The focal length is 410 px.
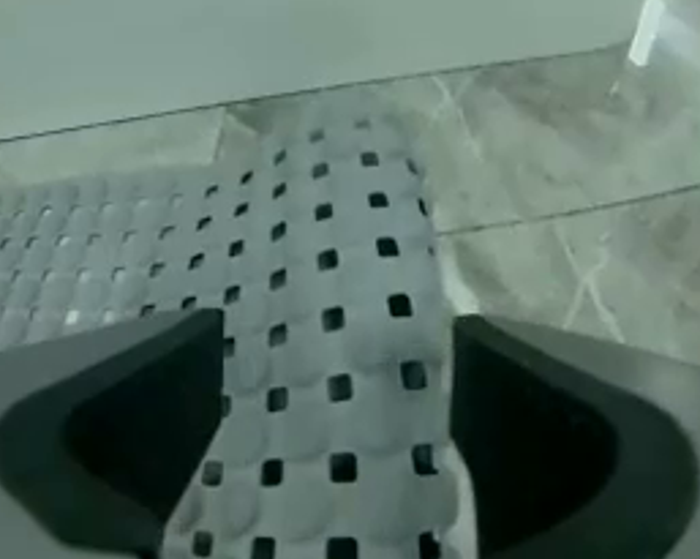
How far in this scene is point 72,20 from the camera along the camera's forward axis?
0.899 feet

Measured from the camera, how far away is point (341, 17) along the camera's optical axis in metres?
0.282

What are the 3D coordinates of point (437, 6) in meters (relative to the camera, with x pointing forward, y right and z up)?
(0.274, 0.074, 0.211)

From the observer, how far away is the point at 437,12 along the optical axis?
278mm

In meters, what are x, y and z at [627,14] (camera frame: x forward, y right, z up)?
(0.275, 0.257, 0.212)

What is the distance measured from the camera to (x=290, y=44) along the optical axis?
299mm

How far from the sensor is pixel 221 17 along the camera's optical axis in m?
0.279

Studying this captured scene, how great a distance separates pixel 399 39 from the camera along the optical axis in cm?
29.6

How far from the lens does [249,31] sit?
0.289m

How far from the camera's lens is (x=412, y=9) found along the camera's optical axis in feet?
0.906

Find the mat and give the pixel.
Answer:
(4, 244)
